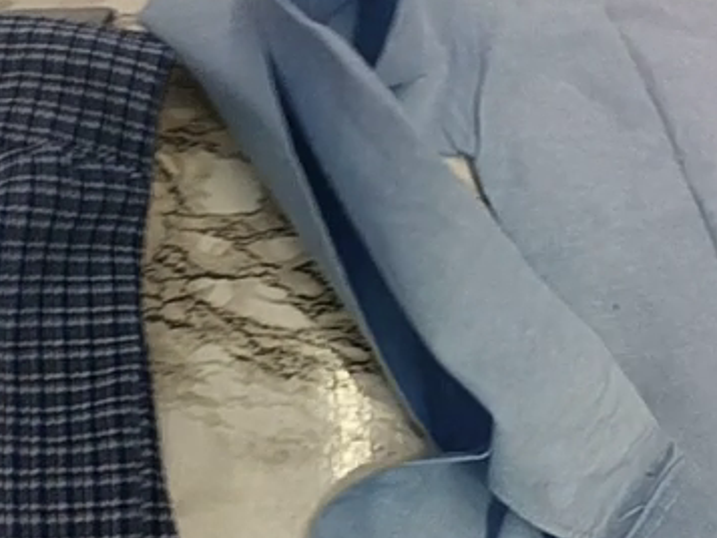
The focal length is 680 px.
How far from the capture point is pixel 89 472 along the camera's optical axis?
158 mm

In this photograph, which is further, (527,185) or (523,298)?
(527,185)

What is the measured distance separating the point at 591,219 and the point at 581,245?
0.013 meters

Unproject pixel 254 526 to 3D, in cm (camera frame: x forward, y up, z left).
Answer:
(20.1, -8.0, 3.4)

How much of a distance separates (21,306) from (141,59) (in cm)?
8.2

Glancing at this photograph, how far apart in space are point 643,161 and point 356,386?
0.502 feet

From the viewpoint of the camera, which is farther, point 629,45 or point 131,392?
point 629,45

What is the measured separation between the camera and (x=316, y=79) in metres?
0.166

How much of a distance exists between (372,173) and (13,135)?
0.107 meters

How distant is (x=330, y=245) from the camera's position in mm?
192

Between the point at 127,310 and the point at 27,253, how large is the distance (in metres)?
0.033

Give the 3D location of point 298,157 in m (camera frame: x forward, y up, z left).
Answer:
(0.186, 0.031, 0.017)

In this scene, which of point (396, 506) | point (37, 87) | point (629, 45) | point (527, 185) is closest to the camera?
point (37, 87)

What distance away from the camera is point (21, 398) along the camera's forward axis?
162mm

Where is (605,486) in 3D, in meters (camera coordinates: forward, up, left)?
(0.195, -0.068, -0.077)

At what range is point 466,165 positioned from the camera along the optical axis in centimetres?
24.9

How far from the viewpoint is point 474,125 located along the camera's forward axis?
0.831 ft

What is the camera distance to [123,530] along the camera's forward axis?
154 millimetres

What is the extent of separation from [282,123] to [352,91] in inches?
1.18

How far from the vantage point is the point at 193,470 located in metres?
0.203

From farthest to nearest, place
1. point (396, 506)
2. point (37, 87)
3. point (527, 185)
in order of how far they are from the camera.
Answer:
point (527, 185)
point (396, 506)
point (37, 87)

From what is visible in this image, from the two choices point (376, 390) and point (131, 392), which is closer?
point (131, 392)

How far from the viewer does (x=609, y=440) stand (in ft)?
0.628
